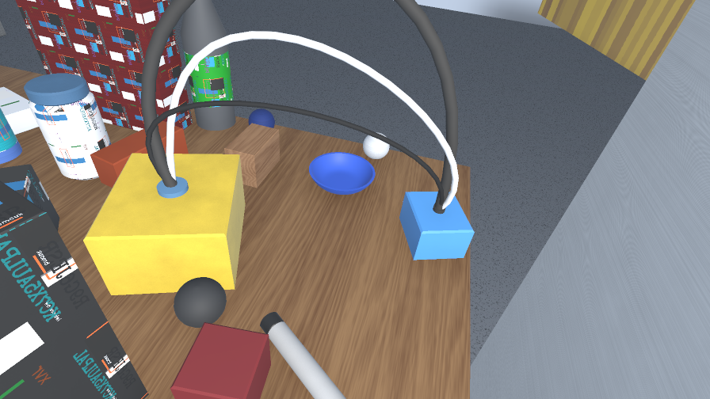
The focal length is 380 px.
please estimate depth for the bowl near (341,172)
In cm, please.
53.1cm

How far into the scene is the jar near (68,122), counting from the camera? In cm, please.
41.7cm

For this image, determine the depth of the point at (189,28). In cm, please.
49.7cm

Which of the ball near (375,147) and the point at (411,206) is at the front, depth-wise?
The point at (411,206)

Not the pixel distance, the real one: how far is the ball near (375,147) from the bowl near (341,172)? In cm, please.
6.3cm

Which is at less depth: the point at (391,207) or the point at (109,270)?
The point at (109,270)

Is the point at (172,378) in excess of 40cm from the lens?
No

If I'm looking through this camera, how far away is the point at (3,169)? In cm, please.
36.1cm

